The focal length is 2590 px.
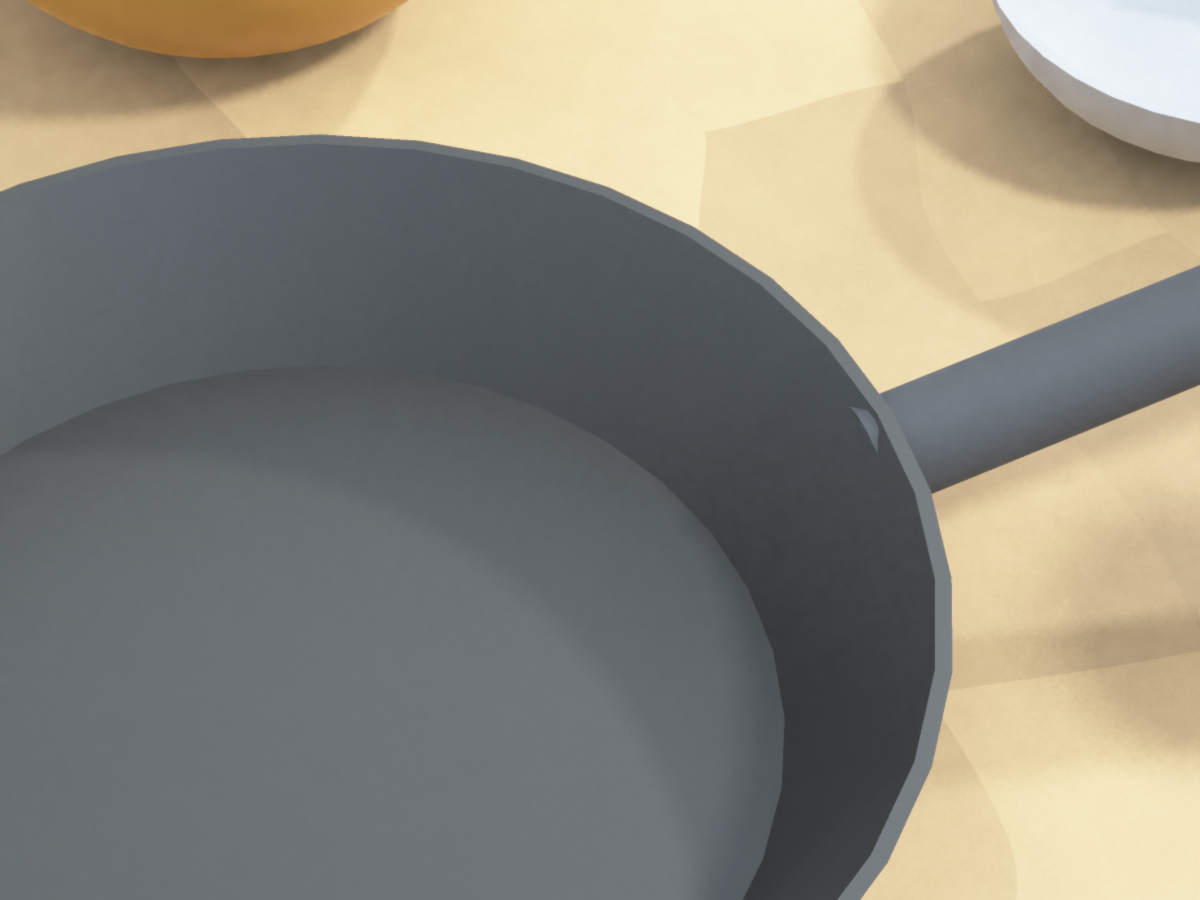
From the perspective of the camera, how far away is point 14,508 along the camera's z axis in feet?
1.711

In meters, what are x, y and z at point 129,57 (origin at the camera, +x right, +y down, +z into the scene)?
(-0.114, -0.095, 0.627)

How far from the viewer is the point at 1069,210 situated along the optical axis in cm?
59.2

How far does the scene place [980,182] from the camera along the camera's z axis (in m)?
0.598

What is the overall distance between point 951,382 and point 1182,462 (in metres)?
0.076

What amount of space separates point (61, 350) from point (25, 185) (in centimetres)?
3.5

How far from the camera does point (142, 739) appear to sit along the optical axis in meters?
0.482

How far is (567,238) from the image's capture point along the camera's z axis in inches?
20.91

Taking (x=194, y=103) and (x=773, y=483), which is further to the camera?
(x=194, y=103)

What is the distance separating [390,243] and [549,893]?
0.151 meters

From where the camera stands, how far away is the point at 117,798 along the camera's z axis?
0.473m

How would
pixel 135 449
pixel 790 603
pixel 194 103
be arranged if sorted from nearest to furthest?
pixel 790 603 < pixel 135 449 < pixel 194 103

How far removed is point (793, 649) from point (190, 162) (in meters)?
0.161

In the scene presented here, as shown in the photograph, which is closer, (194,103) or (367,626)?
(367,626)

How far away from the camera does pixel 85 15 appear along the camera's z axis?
0.583 metres

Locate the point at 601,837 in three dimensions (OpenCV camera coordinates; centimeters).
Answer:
(0.0, 7.0, 46.9)

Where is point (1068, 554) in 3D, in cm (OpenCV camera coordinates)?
(9.4, 2.1, 52.1)

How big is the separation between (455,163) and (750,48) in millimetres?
124

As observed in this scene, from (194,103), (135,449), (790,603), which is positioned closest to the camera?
(790,603)

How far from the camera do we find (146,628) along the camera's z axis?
1.642ft

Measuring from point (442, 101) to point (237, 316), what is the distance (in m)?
0.098

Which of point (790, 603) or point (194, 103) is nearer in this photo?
point (790, 603)

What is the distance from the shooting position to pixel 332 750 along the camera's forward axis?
0.481 meters
